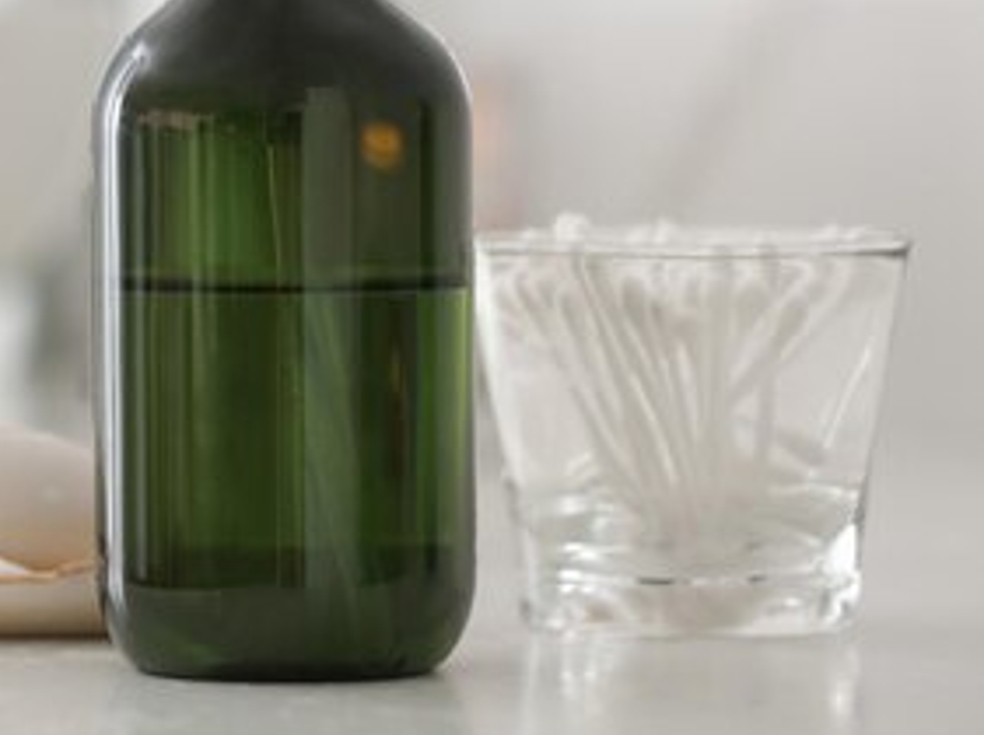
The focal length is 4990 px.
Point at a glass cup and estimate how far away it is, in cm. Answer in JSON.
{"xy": [688, 418], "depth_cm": 103.7}
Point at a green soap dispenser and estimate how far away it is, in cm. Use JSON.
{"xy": [285, 274], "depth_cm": 97.8}
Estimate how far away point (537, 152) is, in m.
1.672
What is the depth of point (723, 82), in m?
1.578
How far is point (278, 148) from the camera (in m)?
0.979
